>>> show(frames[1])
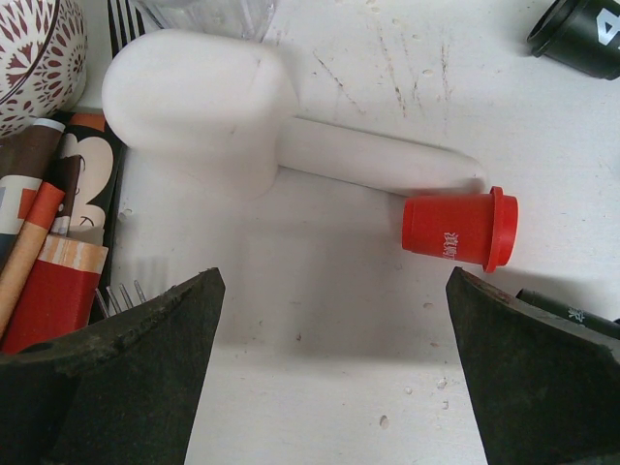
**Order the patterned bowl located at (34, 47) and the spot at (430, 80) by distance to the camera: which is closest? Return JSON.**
{"result": "patterned bowl located at (34, 47)"}

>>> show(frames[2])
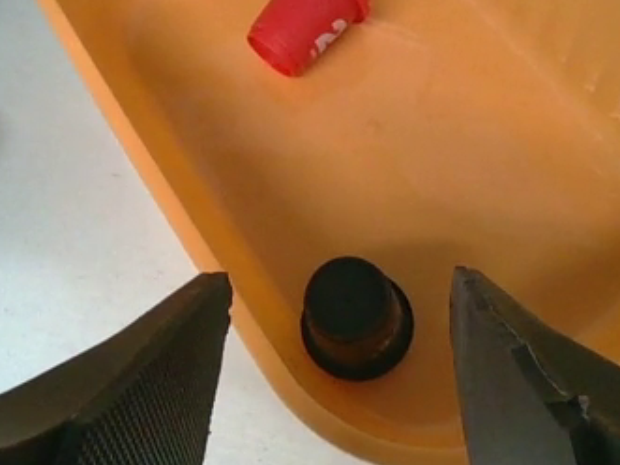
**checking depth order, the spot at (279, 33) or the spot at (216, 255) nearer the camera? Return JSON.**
{"result": "spot at (216, 255)"}

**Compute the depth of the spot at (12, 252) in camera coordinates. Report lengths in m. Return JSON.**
{"result_m": 0.272}

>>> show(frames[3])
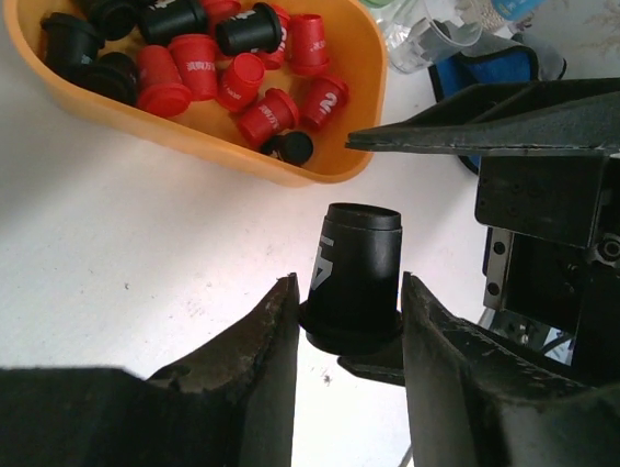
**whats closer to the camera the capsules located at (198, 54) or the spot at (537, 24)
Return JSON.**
{"result": "capsules located at (198, 54)"}

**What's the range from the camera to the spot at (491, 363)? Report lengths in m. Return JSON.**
{"result_m": 0.076}

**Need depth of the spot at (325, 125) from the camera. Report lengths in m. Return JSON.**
{"result_m": 0.376}

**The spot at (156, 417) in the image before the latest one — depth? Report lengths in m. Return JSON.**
{"result_m": 0.099}

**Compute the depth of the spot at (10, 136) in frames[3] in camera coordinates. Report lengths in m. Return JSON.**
{"result_m": 0.278}

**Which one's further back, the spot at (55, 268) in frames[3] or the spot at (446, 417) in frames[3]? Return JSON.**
{"result": "spot at (55, 268) in frames[3]"}

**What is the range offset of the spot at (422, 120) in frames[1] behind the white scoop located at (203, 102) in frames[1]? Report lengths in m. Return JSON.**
{"result_m": 0.031}

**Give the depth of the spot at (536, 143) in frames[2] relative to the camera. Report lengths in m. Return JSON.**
{"result_m": 0.271}

